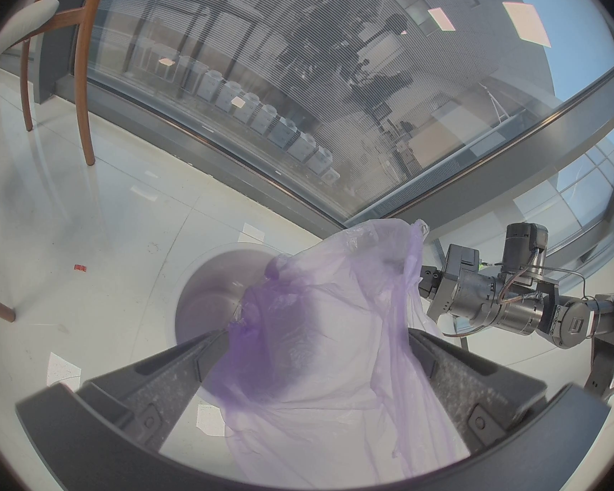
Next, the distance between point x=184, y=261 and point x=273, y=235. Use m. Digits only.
0.292
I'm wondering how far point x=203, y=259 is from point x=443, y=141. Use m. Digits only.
0.712
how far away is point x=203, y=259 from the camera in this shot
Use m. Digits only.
0.211
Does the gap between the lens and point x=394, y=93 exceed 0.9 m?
nope
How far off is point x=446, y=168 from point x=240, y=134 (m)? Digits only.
0.697
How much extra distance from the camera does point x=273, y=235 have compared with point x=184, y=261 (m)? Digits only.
0.216
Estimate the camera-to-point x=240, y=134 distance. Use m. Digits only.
0.495
